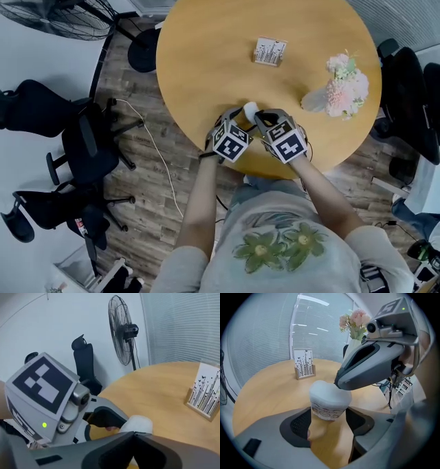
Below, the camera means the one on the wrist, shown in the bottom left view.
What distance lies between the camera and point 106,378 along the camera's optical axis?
164.3cm

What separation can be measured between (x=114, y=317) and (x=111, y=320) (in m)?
0.146

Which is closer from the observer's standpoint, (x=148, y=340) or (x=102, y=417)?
(x=102, y=417)

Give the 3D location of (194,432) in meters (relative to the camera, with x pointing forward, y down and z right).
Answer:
(0.105, 0.120, 0.192)

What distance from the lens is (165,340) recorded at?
0.834m

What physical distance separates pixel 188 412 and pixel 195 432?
0.064 meters

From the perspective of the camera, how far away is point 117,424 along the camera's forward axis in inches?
6.38

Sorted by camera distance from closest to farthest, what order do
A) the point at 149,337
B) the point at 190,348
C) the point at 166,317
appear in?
1. the point at 190,348
2. the point at 166,317
3. the point at 149,337

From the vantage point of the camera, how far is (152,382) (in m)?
0.354

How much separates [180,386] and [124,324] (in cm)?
84.9

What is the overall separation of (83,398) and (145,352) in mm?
1463

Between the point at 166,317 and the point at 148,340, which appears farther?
the point at 148,340

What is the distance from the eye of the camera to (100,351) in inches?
56.25

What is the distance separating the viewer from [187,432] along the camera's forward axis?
115mm

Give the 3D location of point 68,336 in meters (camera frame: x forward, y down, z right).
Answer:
(1.287, -0.713, -0.688)

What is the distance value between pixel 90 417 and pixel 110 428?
0.200 ft

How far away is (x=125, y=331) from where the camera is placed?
2.770 ft

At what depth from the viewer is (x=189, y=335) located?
499 mm

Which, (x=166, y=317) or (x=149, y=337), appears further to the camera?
(x=149, y=337)

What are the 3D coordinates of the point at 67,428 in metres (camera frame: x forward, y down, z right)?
(0.094, 0.057, -0.056)

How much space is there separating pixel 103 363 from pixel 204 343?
1.428 meters

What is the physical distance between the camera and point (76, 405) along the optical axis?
4.68 inches

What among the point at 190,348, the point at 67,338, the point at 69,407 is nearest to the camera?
the point at 69,407
